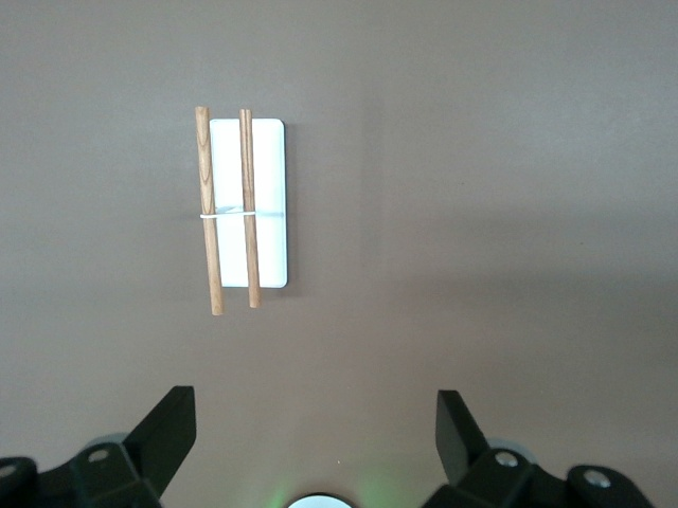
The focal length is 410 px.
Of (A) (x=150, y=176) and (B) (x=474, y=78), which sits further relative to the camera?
(A) (x=150, y=176)

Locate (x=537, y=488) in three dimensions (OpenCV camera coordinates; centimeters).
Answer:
(4.8, 5.7, 10.0)

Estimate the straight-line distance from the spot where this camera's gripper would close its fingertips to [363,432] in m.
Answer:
0.55

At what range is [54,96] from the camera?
577 mm

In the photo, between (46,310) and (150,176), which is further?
(46,310)

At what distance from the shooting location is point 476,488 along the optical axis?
9.5cm

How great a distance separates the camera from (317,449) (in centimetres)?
67.3

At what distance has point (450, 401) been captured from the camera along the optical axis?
14.0 centimetres

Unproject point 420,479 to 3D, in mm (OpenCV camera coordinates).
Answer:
(129, 367, 676)

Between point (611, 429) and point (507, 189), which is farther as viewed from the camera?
point (611, 429)

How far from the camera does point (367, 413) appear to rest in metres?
0.66

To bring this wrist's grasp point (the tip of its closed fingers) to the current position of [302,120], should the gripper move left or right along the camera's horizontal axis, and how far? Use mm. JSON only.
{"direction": "left", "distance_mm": 45}

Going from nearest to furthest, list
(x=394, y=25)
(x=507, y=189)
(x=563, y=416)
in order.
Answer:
(x=394, y=25) → (x=507, y=189) → (x=563, y=416)

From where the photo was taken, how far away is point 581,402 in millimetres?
632

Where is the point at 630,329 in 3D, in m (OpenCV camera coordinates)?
(0.429, 0.106, 0.604)

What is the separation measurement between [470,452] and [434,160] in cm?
50.3

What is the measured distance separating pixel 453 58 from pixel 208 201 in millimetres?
369

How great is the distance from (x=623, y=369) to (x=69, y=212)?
87.0 cm

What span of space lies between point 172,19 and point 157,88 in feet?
0.30

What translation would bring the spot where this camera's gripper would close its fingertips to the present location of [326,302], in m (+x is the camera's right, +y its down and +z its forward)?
(-0.013, 0.004, 0.456)

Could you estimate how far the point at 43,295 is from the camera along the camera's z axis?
25.21 inches

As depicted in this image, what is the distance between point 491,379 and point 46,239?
2.348ft

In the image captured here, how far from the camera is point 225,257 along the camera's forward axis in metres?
0.61

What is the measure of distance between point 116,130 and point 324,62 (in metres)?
0.31

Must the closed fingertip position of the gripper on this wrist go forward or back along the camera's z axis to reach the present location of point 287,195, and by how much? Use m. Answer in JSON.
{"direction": "forward", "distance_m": 0.426}

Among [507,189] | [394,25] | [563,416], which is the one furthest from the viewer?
[563,416]

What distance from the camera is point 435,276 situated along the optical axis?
23.77 inches
